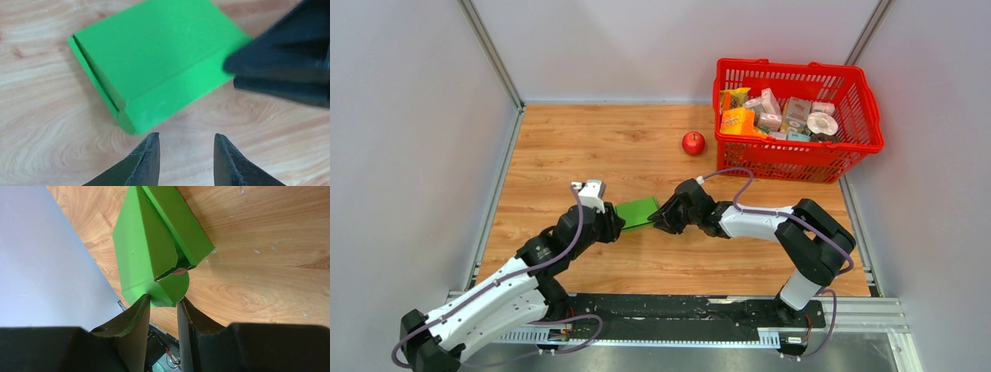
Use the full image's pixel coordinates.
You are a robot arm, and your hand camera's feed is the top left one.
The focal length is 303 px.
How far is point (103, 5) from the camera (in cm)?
27.5
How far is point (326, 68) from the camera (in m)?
0.19
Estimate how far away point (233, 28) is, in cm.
25.3
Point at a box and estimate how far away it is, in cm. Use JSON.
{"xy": [156, 66], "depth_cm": 22.8}
